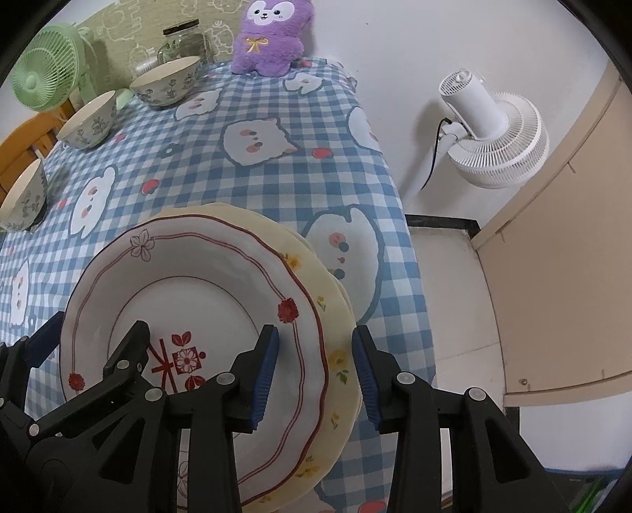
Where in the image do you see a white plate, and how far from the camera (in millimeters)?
(190,300), 125 millimeters

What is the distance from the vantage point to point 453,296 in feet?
3.260

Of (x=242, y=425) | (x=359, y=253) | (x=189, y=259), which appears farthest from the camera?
(x=359, y=253)

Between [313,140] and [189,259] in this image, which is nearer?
[189,259]

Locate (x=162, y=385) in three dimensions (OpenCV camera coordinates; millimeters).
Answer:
(-87, 66, 109)

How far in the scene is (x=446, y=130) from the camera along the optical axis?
42.1 cm

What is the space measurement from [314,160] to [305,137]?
44 mm

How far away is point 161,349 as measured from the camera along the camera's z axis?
0.114 m

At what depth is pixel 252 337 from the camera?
12.0 cm

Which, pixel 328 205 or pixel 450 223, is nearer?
pixel 328 205

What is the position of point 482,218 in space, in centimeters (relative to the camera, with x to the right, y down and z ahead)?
(87.4, -27.8, 102.8)

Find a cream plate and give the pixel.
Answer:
(336,324)

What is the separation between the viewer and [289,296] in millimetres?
114

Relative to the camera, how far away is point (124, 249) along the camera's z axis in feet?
0.368

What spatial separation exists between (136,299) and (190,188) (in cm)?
13.5

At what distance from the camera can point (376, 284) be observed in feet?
0.608

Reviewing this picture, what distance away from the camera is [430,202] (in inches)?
37.07

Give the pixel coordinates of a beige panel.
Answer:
(561, 257)

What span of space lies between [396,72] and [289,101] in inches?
14.12

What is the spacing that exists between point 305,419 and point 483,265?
4.267ft

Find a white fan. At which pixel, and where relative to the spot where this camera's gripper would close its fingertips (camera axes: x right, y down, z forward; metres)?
[494, 130], offset (0.385, -0.338, 0.219)
